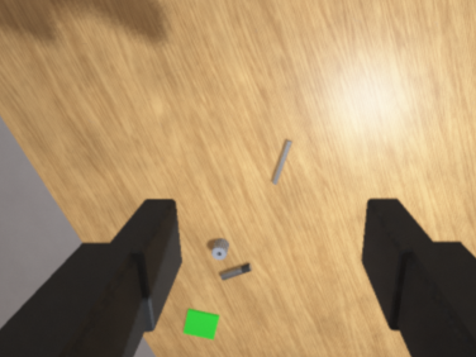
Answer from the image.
Tell me the sideways distance I'd have to cover to line up with the gear at (220, 248). Give it in centimetres. Roughly is fine. Write numbers in words.
Answer:
Left seven centimetres
By how much, and which way, is the tile at (200, 323) off to the side of the gripper? Give it in centimetres. Roughly is fine. Write numbers in words.
Answer:
Left eleven centimetres
Compute the distance along the gripper's forward axis from the finger tips to the battery at (236, 271). Give it in centimetres. Roughly is fine. Write numbers in words.
Answer:
Twenty-five centimetres
hand lined up w/ the driver bit at (281, 161) to within 4 centimetres? Reply YES or NO.
Answer:
NO
Tell me the gap between the fingertips and point (179, 205). Give it in centimetres. Roughly is fine. Write numbers in words.
Answer:
Thirty-two centimetres
Let me know the depth of the driver bit at (281, 161). Give it in centimetres. Roughly is fine. Write numbers in words.
Answer:
Thirty-six centimetres
